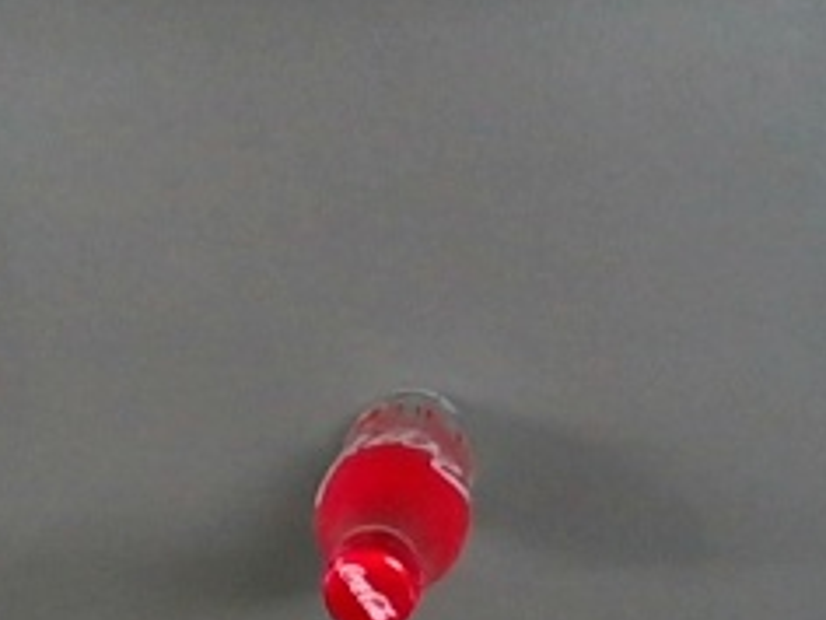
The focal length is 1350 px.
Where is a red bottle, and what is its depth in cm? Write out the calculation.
Pixel: (393, 495)
Edge pixels: (316, 514), (470, 514)
Span in the image = 470 - 316 = 154 px
Real span ≈ 5.2 cm
Distance from the camera = focal length × real span / span in the image = 1350 × 5.2 / 154 = 45.6 cm
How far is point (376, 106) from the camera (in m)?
0.549
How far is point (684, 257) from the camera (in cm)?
54.8
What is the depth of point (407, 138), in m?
0.550
